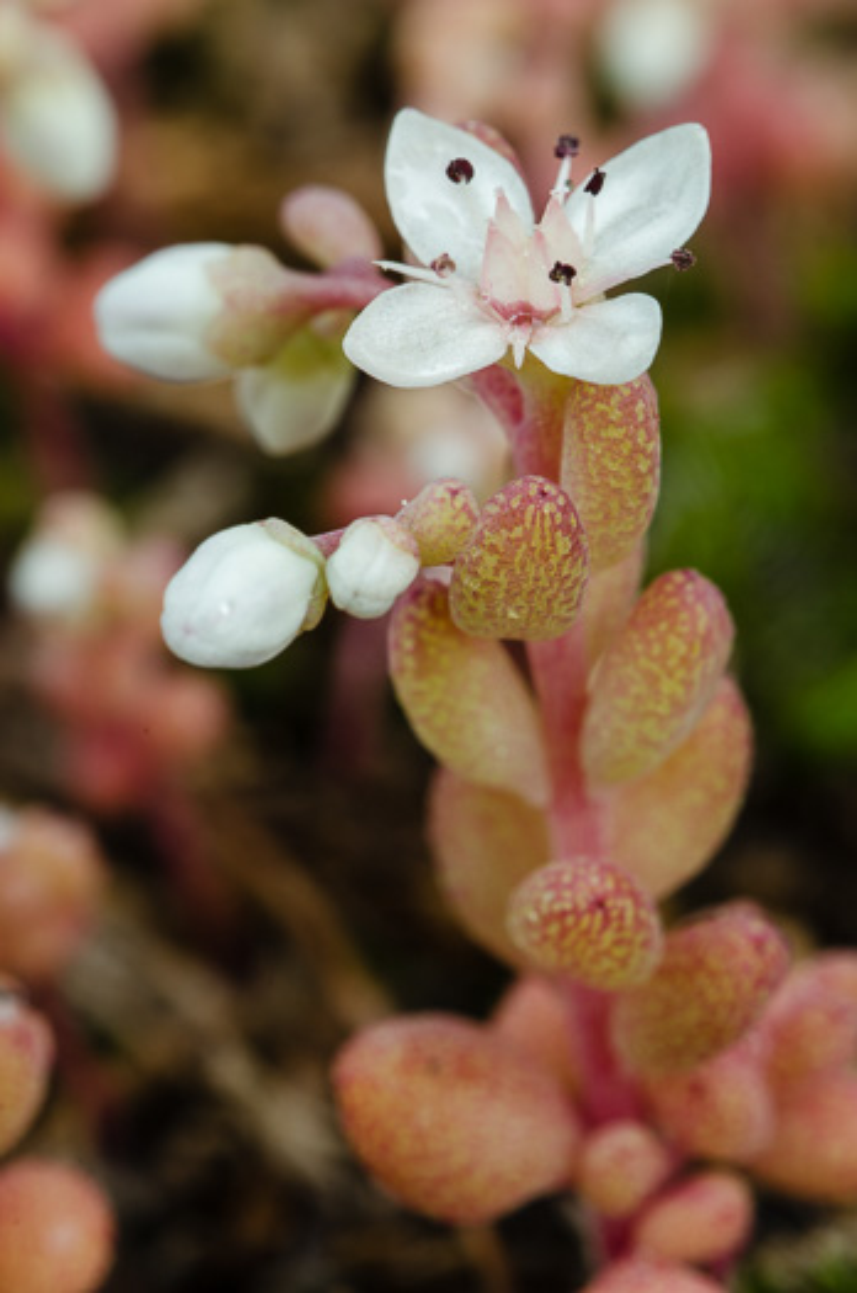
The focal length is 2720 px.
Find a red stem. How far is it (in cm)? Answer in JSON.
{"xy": [555, 656], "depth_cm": 5.9}
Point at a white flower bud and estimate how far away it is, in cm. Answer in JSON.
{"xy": [245, 597], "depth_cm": 5.4}
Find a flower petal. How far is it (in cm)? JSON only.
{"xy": [643, 208], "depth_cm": 5.8}
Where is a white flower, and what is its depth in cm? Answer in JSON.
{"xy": [525, 257], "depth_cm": 5.8}
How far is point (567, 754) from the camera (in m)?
0.060
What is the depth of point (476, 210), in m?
0.059
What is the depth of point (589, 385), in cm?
5.6
